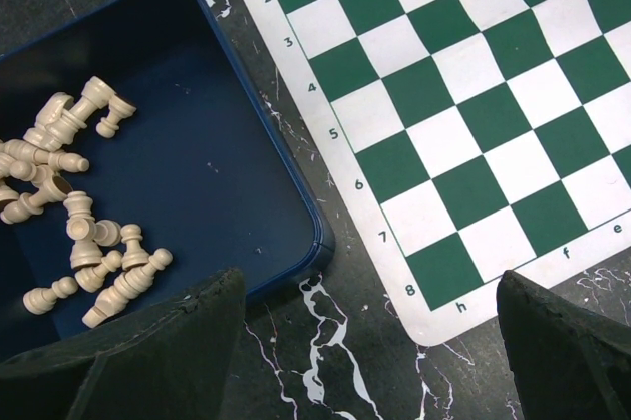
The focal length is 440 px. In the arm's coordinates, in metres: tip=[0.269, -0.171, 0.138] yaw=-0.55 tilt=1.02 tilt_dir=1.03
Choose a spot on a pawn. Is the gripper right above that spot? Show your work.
Pawn: at (39, 298)
Going straight down, the gripper lands at: (375, 283)
Gap right in the image ≈ -0.204 m
Gap up in the image ≈ -0.009 m
Image right, in the arm's axes = (cos(yaw), sin(yaw)) = (cos(-0.55), sin(-0.55)) = (0.853, -0.523)
Image up, in the arm's axes = (-sin(yaw), cos(yaw)) = (0.523, 0.853)
Move = gap right × image right + gap up × image up = -0.204 × (0.853, -0.523) + (-0.009) × (0.523, 0.853) = (-0.179, 0.099) m
Goal = tip + move = (0.269, -0.171) + (-0.179, 0.099) = (0.090, -0.072) m
Length of the move = √((-0.179)² + 0.099²) = 0.205 m
Lined up (within 0.02 m)? 0.205 ≥ 0.02, so no
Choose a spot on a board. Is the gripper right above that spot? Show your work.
Board: at (539, 116)
Going straight down, the gripper lands at: (375, 283)
Gap right in the image ≈ 0.107 m
Gap up in the image ≈ 0.108 m
Image right, in the arm's axes = (cos(yaw), sin(yaw)) = (cos(-0.55), sin(-0.55)) = (0.853, -0.523)
Image up, in the arm's axes = (-sin(yaw), cos(yaw)) = (0.523, 0.853)
Move = gap right × image right + gap up × image up = 0.107 × (0.853, -0.523) + 0.108 × (0.523, 0.853) = (0.148, 0.036) m
Goal = tip + move = (0.269, -0.171) + (0.148, 0.036) = (0.417, -0.135) m
Length of the move = √(0.148² + 0.036²) = 0.152 m
Lined up (within 0.02 m)? 0.152 ≥ 0.02, so no
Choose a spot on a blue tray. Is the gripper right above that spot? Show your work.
Blue tray: at (194, 176)
Going straight down, the gripper lands at: (375, 283)
Gap right in the image ≈ -0.118 m
Gap up in the image ≈ 0.070 m
Image right, in the arm's axes = (cos(yaw), sin(yaw)) = (cos(-0.55), sin(-0.55)) = (0.853, -0.523)
Image up, in the arm's axes = (-sin(yaw), cos(yaw)) = (0.523, 0.853)
Move = gap right × image right + gap up × image up = -0.118 × (0.853, -0.523) + 0.070 × (0.523, 0.853) = (-0.064, 0.121) m
Goal = tip + move = (0.269, -0.171) + (-0.064, 0.121) = (0.205, -0.050) m
Length of the move = √((-0.064)² + 0.121²) = 0.137 m
Lined up (within 0.02 m)? 0.137 ≥ 0.02, so no
